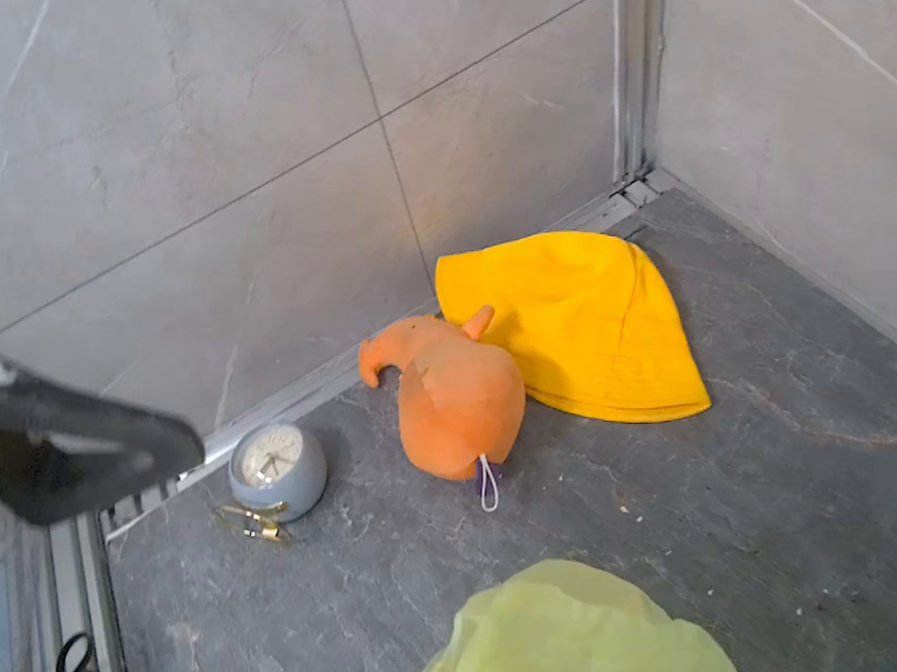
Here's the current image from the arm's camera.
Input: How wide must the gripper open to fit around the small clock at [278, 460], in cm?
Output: 8.6cm or so.
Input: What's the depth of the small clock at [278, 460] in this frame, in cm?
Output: Close to 55.8cm.
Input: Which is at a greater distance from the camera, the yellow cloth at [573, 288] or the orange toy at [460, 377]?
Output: It's the yellow cloth.
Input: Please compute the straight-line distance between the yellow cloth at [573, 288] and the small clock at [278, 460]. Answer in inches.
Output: About 12.5in, straight-line.
